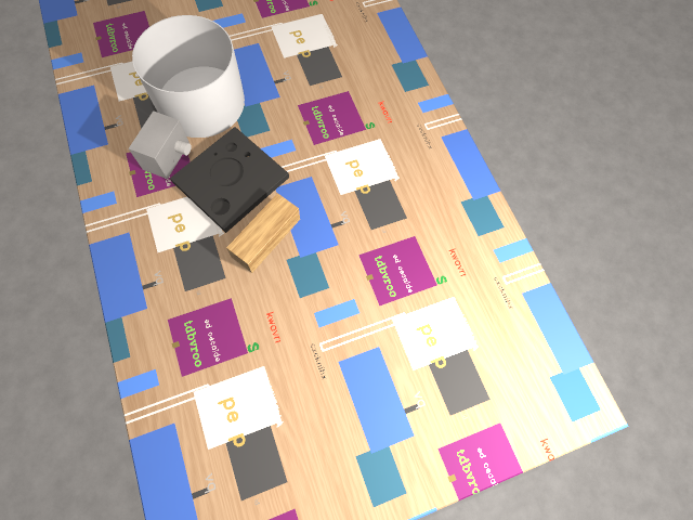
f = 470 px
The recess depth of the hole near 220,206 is 1 cm.
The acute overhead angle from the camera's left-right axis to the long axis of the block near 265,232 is 53 deg.
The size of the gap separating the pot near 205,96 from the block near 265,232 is 17 cm.
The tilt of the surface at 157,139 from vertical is 90 deg.
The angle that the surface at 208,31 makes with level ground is 90 deg.
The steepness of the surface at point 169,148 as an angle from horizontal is 89 deg.
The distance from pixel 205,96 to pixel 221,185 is 14 cm.
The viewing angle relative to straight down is 21 deg.
